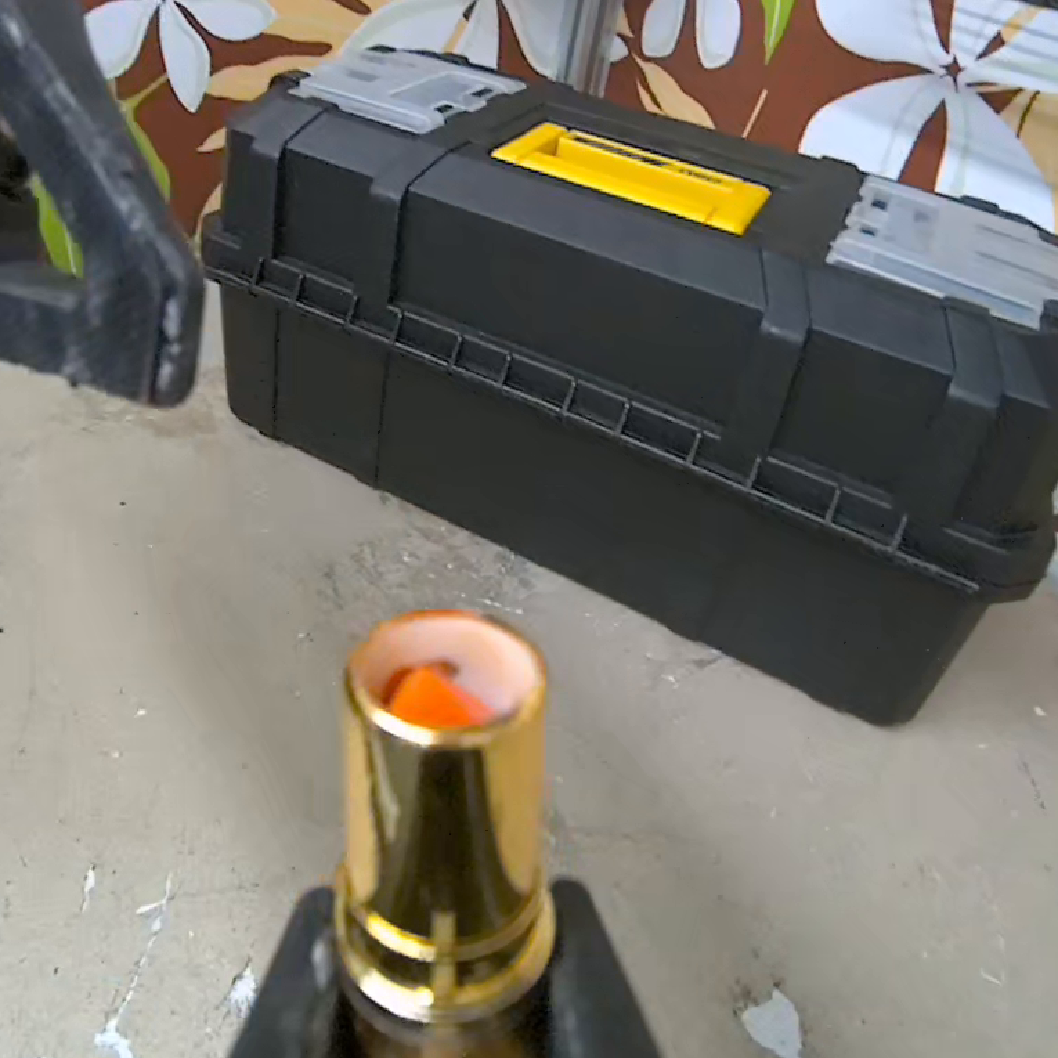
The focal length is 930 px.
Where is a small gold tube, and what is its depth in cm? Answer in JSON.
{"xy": [440, 884], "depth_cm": 7.2}
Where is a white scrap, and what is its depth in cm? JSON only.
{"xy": [772, 1022], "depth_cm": 31.6}
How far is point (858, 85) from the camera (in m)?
0.63
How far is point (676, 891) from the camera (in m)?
0.35
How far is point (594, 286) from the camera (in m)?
0.40
